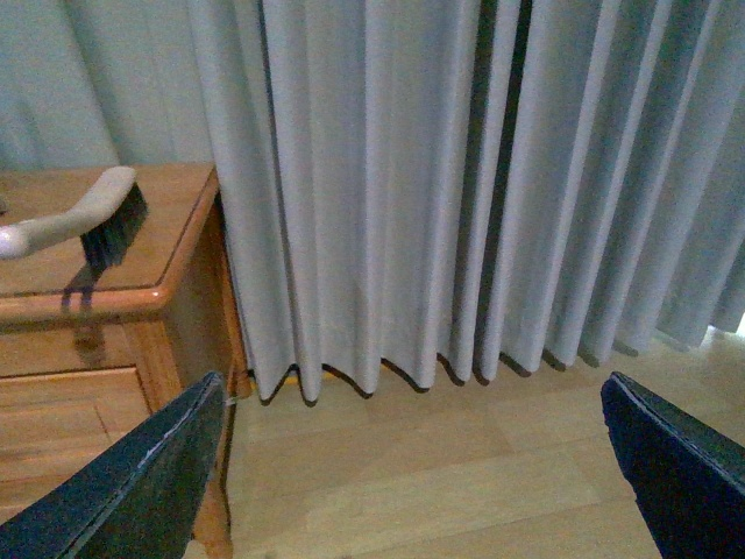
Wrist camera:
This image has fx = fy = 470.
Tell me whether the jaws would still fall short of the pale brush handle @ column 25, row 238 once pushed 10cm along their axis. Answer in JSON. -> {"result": true}
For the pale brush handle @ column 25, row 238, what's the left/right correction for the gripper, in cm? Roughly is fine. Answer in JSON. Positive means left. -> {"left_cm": 25}
